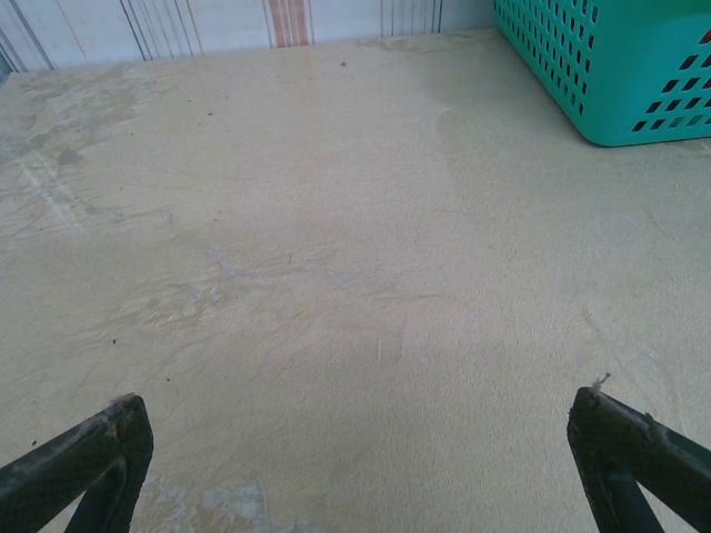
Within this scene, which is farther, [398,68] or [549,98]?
[398,68]

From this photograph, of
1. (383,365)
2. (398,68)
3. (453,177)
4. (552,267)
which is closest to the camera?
(383,365)

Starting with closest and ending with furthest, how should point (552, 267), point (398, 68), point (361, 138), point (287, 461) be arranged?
1. point (287, 461)
2. point (552, 267)
3. point (361, 138)
4. point (398, 68)

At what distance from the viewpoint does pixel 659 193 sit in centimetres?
23.3

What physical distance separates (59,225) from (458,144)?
0.24 meters

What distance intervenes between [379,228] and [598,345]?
11.4cm

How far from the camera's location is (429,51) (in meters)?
0.35

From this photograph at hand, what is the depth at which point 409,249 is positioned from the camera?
0.22 meters

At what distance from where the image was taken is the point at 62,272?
219 millimetres

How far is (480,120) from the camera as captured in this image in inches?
11.25

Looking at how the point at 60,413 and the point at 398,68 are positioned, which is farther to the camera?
the point at 398,68

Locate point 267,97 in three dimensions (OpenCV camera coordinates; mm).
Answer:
(-62, -124, 320)

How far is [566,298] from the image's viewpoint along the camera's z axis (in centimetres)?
19.3

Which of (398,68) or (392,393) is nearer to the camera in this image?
(392,393)

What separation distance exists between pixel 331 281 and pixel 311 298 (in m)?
0.01

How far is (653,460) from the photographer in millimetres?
67

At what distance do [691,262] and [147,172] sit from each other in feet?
0.99

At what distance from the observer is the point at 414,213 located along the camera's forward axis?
0.23 metres

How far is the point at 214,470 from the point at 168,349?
0.06 meters

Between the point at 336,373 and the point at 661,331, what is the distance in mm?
138

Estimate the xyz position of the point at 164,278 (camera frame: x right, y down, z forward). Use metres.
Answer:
(-0.092, 0.007, 0.213)

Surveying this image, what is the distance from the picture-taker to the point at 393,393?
0.555 ft

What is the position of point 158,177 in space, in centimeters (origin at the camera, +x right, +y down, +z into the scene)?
(-11.9, -5.3, 26.6)
